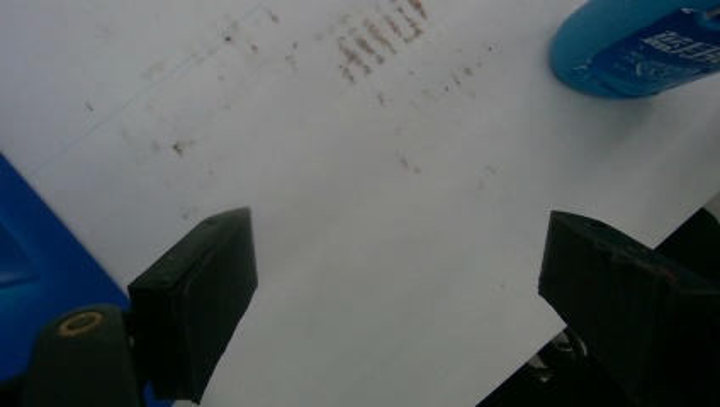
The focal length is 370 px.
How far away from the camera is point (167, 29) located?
22.8cm

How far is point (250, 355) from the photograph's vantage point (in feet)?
0.77

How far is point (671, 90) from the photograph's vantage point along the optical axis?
26.5 centimetres

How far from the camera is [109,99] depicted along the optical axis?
0.23 metres

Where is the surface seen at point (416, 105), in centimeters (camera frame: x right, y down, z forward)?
(3.7, -6.5, 24.5)

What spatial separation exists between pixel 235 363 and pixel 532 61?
0.928 ft

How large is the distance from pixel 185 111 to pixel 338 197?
0.11 m

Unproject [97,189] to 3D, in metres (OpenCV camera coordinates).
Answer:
(-0.161, -0.009, 0.224)

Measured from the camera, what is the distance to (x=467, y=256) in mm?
250

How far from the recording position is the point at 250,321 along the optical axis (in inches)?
9.24

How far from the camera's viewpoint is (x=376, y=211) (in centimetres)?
24.3

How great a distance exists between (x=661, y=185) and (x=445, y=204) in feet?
0.53

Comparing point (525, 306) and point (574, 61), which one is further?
point (525, 306)

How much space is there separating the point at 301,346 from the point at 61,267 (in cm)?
14.1

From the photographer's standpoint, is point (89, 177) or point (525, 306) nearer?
point (89, 177)

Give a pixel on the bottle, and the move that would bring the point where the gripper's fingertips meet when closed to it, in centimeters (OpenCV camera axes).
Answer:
(627,46), offset (13.5, -9.3, 8.4)

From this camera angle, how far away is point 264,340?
236mm
